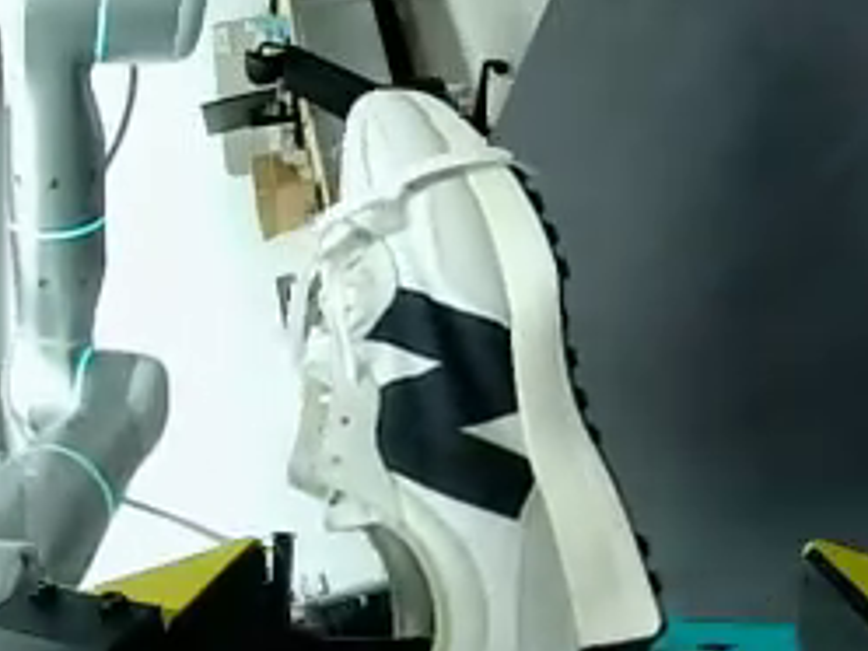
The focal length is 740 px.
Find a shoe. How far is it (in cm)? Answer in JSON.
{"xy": [446, 442], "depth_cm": 27.7}
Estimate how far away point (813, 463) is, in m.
0.527
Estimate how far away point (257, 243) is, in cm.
350.0
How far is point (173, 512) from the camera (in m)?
2.907
